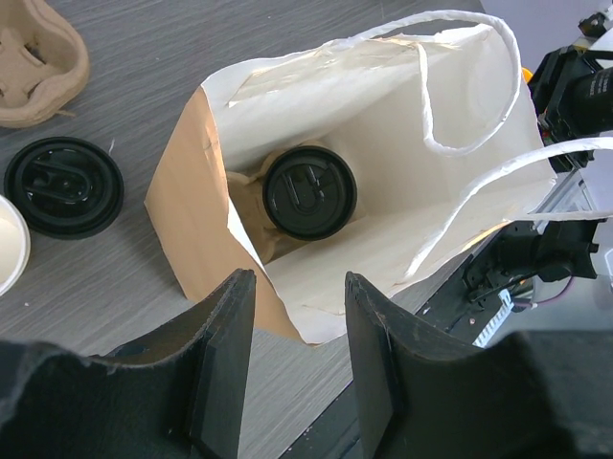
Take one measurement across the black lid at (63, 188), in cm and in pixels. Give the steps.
True span ≈ 8.7 cm
Edge pixels: (63, 138), (63, 238)
Span in the image = 238 − 138 = 100 px
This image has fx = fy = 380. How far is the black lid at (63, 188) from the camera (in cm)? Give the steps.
Distance = focal length × true span ÷ span in the image = 380 × 8.7 ÷ 100 = 33.1 cm
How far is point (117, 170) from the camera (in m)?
0.342
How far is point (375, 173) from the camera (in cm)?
37.6
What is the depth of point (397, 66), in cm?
26.7
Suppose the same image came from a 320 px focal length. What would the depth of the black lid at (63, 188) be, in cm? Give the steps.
Distance = focal length × true span ÷ span in the image = 320 × 8.7 ÷ 100 = 27.8 cm
